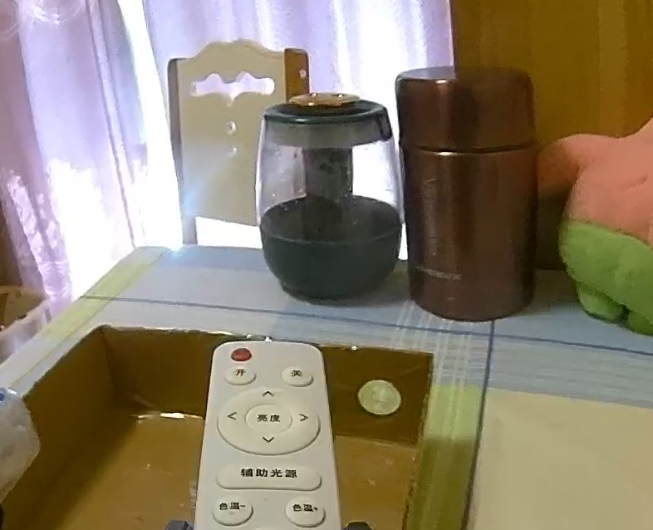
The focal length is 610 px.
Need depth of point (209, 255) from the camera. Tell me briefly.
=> Measured from the camera, point (209, 255) is 64.6 cm away.
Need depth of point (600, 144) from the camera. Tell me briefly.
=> Measured from the camera, point (600, 144) is 46.8 cm away.
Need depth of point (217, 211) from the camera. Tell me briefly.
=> Measured from the camera, point (217, 211) is 137.6 cm away.
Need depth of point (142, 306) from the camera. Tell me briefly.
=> Measured from the camera, point (142, 306) is 54.8 cm away.
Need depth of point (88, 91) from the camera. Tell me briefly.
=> Measured from the camera, point (88, 91) is 155.6 cm away.
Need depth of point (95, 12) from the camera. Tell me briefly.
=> Measured from the camera, point (95, 12) is 145.2 cm away.
